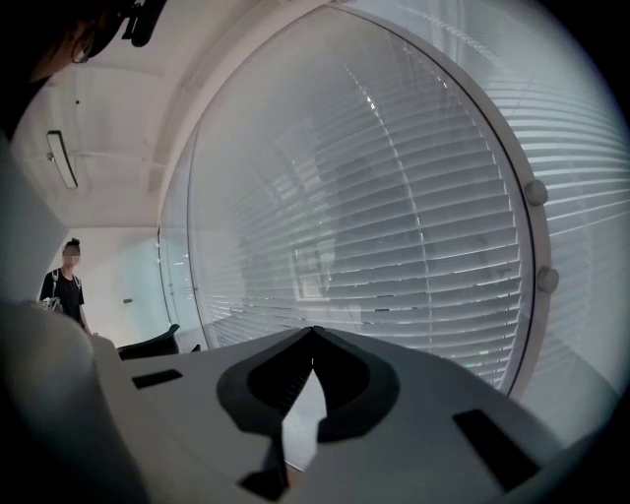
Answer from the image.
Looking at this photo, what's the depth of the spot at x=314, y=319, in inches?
10.1 in
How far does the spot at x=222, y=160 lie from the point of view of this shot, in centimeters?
41.5 cm
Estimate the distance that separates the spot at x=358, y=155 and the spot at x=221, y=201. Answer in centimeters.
41.8 cm
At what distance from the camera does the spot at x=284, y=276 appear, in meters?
0.286 m
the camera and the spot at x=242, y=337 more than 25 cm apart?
yes
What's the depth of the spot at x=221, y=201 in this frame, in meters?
0.410 m
